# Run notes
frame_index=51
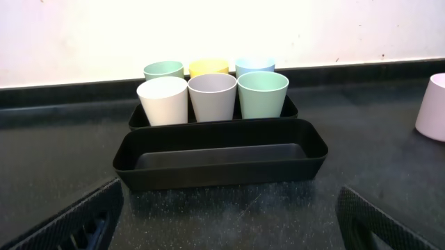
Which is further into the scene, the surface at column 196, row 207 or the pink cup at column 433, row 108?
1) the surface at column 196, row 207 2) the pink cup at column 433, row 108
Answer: 2) the pink cup at column 433, row 108
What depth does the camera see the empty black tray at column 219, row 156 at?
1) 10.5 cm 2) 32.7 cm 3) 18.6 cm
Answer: 2) 32.7 cm
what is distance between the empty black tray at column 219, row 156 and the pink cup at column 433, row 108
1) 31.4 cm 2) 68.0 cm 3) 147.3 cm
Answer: 1) 31.4 cm
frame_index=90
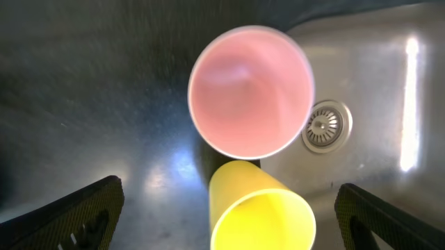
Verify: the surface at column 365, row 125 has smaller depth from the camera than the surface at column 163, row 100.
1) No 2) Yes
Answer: 1) No
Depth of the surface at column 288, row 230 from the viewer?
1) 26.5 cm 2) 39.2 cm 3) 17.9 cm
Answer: 3) 17.9 cm
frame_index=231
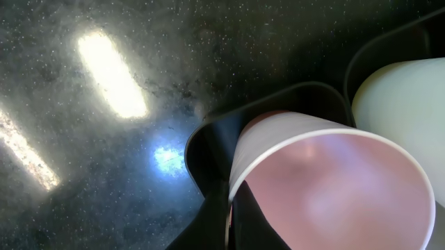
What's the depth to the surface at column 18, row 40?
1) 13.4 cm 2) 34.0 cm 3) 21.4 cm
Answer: 1) 13.4 cm
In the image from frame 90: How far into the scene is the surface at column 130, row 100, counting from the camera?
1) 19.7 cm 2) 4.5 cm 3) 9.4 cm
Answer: 1) 19.7 cm
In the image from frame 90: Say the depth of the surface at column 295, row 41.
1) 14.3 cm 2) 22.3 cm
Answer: 2) 22.3 cm
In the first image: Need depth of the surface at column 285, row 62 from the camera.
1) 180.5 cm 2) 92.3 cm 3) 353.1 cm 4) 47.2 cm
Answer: 4) 47.2 cm
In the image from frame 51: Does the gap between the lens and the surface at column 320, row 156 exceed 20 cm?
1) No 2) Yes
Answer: 2) Yes
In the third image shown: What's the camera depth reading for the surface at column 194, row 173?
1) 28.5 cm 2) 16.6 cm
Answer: 2) 16.6 cm
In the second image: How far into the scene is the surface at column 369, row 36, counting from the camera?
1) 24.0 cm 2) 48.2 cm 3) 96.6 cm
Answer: 1) 24.0 cm
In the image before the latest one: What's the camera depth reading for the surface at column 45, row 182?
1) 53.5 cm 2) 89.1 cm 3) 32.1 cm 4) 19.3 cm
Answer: 4) 19.3 cm
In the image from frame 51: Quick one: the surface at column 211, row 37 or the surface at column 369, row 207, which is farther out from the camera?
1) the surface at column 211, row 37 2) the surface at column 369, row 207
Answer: 1) the surface at column 211, row 37
